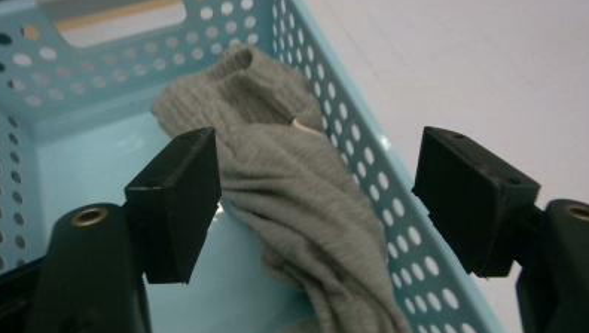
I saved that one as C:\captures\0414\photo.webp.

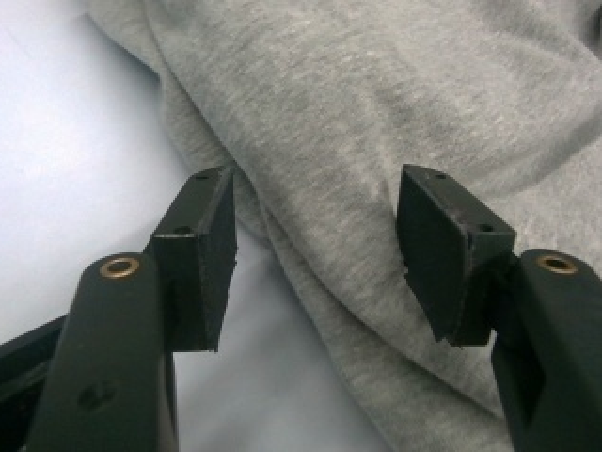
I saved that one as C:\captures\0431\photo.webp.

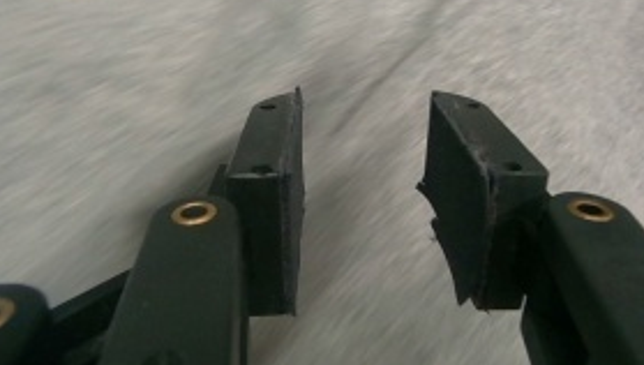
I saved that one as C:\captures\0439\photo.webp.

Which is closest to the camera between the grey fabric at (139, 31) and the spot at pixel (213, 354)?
The spot at pixel (213, 354).

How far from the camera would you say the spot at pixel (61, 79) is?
16.0 centimeters.

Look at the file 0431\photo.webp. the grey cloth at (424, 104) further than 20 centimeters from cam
No.

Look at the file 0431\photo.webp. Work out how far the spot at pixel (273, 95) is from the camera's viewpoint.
11.0 centimeters.

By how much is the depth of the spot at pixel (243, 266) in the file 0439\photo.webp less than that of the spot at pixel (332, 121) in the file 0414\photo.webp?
12.1 centimeters.

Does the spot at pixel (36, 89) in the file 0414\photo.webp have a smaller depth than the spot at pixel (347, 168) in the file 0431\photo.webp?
No.

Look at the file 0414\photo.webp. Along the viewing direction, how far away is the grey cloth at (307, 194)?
15.9 centimeters.

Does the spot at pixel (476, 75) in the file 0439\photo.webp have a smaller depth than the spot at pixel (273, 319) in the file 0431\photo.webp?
No.

